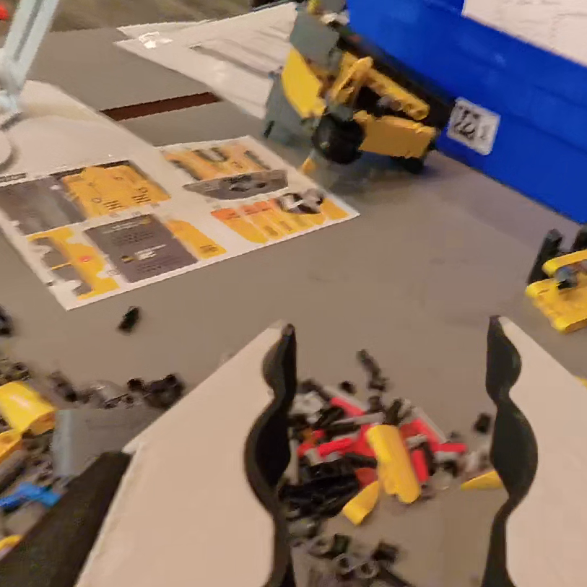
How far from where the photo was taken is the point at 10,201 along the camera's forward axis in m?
0.371

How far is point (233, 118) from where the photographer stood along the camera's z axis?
1.660 ft

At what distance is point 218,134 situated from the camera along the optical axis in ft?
1.578

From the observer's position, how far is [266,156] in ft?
1.511

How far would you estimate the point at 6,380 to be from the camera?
26.1 cm

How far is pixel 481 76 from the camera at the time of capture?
44.3 cm

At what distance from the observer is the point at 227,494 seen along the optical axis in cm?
8.4

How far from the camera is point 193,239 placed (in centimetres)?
36.3
